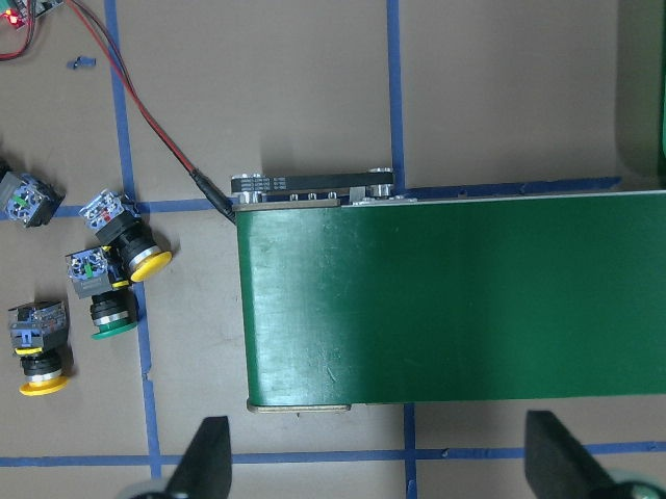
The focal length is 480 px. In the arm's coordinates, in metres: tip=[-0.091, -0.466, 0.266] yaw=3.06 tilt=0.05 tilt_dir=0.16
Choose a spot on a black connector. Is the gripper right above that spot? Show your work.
Black connector: at (211, 191)
Where the gripper would land: (367, 295)
Offset right in the image ~ -0.134 m
Offset up in the image ~ 0.079 m
Image right, in the arm's axes = (cos(yaw), sin(yaw)) = (cos(3.06), sin(3.06)) = (-0.997, 0.082)
Image up, in the arm's axes = (-sin(yaw), cos(yaw)) = (-0.082, -0.997)
Move = offset right * image right + offset up * image up = -0.134 * (-0.997, 0.082) + 0.079 * (-0.082, -0.997) = (0.127, -0.090) m
Goal = tip + move = (-0.091, -0.466) + (0.127, -0.090) = (0.036, -0.556) m
Length of the move = sqrt(0.127**2 + (-0.090)**2) = 0.156 m
Lined up (within 0.02 m)? 0.156 >= 0.02, so no
